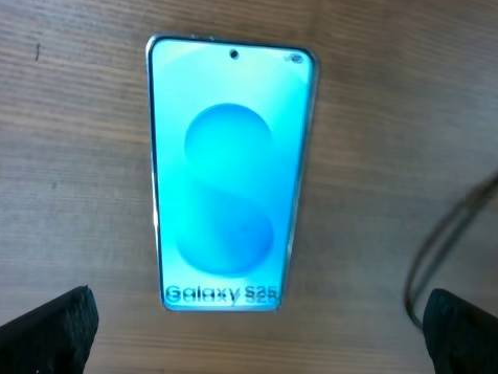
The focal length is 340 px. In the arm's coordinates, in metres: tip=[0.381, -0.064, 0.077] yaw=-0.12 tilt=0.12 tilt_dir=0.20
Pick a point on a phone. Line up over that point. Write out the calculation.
Phone: at (233, 87)
Where the gripper would land: (245, 191)
Error right in the image: about -0.005 m
Error up in the image: about 0.049 m
Image right, in the arm's axes = (cos(yaw), sin(yaw)) = (cos(-0.12), sin(-0.12)) = (0.993, -0.120)
Image up, in the arm's axes = (-sin(yaw), cos(yaw)) = (0.120, 0.993)
Move = error right * image right + error up * image up = -0.005 * (0.993, -0.120) + 0.049 * (0.120, 0.993) = (0.001, 0.049) m
Target = tip + move = (0.381, -0.064) + (0.001, 0.049) = (0.382, -0.015) m
Length of the move = sqrt(0.001^2 + 0.049^2) = 0.049 m
Lined up already (within 0.02 m)? 0.049 >= 0.02, so no
